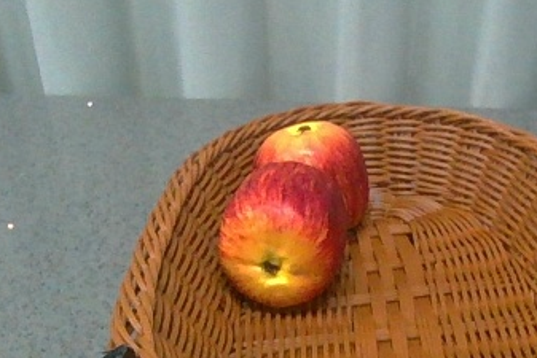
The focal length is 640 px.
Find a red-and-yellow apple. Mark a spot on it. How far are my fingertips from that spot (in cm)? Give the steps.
Where the fingertips would meet: pixel (394, 356), depth ≈ 10.2 cm
Red-and-yellow apple: pixel (284, 217), depth ≈ 30.7 cm
Ahead = object depth - fingertip depth = 30.7 - 10.2 = 20.5 cm
Right of the fingertips ≈ -3.5 cm
Down from the fingertips ≈ -2.4 cm
Distance = sqrt(ahead^2 + right^2 + down^2) = sqrt(20.5^2 + (-3.5)^2 + (-2.4)^2) = 20.9 cm
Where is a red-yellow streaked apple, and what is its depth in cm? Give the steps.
Location: (324, 145)
Edge pixels: (276, 132), (369, 190)
Size in the image = sqrt((369 - 276)^2 + (190 - 132)^2) = 110 px
True size ≈ 6.6 cm
Distance from the camera = focal length * true size / size in the image = 640 * 6.6 / 110 = 38.4 cm
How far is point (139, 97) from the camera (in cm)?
71.7
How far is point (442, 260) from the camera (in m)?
0.384
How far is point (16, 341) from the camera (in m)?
0.332
